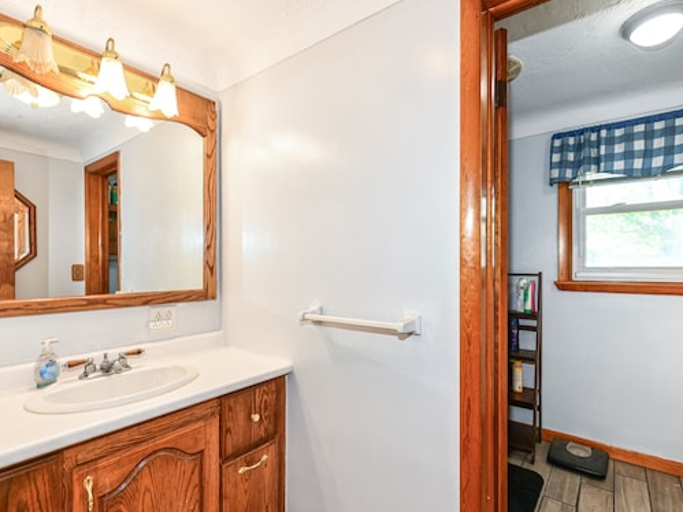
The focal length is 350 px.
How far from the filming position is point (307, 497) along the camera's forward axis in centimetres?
146

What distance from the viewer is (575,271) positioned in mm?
2277

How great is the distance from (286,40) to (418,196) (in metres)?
0.95

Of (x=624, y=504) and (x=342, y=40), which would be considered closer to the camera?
(x=342, y=40)

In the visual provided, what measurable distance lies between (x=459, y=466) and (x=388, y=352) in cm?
41

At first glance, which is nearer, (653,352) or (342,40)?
(342,40)

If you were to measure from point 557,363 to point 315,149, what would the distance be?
2.20 meters

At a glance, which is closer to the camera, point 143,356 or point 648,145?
point 143,356

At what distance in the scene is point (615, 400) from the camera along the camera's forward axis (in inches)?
81.9

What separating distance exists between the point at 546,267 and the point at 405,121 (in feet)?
5.96

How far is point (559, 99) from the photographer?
7.02 ft

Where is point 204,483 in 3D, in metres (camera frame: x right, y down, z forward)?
(-0.48, 0.81, 1.25)

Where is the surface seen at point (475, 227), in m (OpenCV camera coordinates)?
(0.41, -0.08, 1.01)

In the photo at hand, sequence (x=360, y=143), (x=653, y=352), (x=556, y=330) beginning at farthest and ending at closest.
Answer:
(x=556, y=330) > (x=653, y=352) > (x=360, y=143)

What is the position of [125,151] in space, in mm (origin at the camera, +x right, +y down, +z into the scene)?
(-930, -455, 1590)

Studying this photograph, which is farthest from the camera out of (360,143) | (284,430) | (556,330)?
(556,330)

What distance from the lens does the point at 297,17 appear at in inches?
56.4

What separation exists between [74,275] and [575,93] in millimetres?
2797

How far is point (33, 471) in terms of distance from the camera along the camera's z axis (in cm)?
90

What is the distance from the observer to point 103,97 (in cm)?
149

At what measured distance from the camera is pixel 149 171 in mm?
1675

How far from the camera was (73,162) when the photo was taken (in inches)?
57.6

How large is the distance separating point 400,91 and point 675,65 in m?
1.72
